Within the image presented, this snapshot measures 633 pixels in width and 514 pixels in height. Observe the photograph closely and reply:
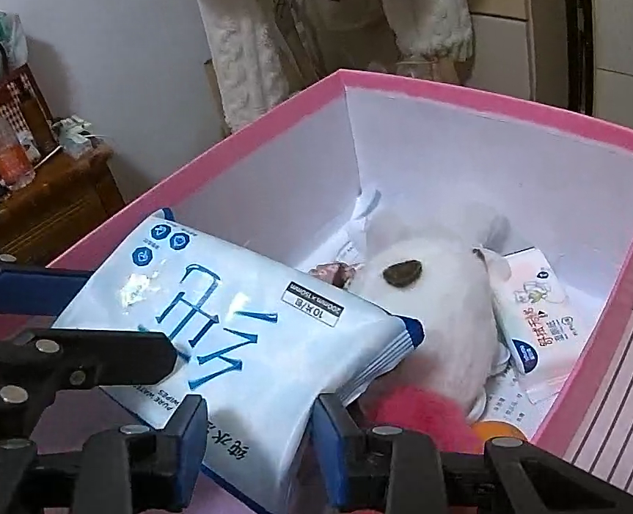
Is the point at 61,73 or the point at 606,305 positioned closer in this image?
the point at 606,305

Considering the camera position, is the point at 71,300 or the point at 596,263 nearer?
the point at 71,300

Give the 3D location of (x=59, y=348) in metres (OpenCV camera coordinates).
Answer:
(-0.071, 0.025, 0.139)

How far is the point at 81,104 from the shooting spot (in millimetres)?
1258

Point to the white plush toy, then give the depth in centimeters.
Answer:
[441, 291], 22.0 centimeters

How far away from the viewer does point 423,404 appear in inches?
7.94

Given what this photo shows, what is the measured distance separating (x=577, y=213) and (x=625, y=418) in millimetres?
110

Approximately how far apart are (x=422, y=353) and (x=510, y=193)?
13.2cm

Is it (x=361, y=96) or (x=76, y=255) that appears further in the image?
(x=361, y=96)

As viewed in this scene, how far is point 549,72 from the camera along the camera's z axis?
1.106 metres

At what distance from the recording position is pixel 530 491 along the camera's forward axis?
6.9cm

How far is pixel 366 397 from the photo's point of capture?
0.688 feet

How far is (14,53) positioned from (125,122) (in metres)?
0.396

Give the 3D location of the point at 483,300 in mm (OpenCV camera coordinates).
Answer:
(72, 18, 227)

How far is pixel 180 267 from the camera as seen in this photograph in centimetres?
19.6

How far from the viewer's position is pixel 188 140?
1513 millimetres

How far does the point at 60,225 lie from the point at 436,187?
84.0 centimetres

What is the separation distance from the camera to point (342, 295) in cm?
17.2
